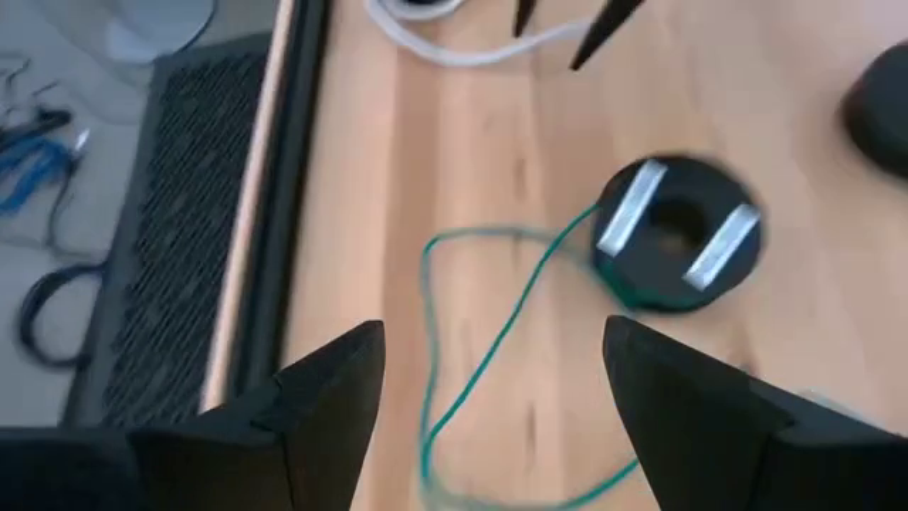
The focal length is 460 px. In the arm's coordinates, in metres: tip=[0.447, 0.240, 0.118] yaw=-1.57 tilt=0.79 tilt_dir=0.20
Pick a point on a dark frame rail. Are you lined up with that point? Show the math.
Dark frame rail: at (277, 199)
Spot straight below the gripper: (530, 401)
Offset right in the picture ≈ -0.130 m
Offset up in the picture ≈ 0.108 m
Picture right, in the arm's axes = (cos(yaw), sin(yaw)) = (cos(-1.57), sin(-1.57)) = (0.001, -1.000)
Picture up, in the arm's axes = (-sin(yaw), cos(yaw)) = (1.000, 0.001)
Move = offset right × picture right + offset up × picture up = -0.130 × (0.001, -1.000) + 0.108 × (1.000, 0.001) = (0.108, 0.130) m
New position = tip + move = (0.447, 0.240) + (0.108, 0.130) = (0.555, 0.370) m
Distance to move = √(0.108² + 0.130²) = 0.169 m
Lined up (within 0.02 m)? 0.169 ≥ 0.02, so no
